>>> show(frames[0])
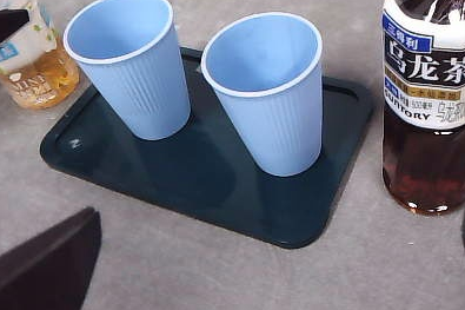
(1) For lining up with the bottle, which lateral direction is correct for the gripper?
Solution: right
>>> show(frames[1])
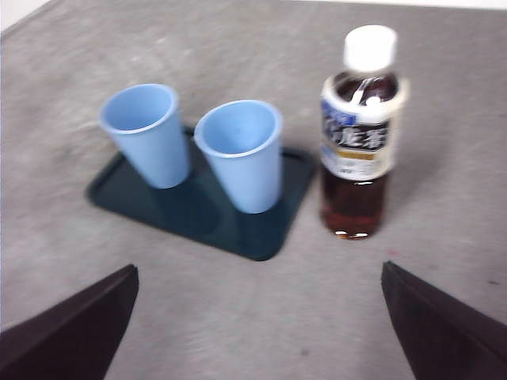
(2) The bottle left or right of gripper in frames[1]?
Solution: right
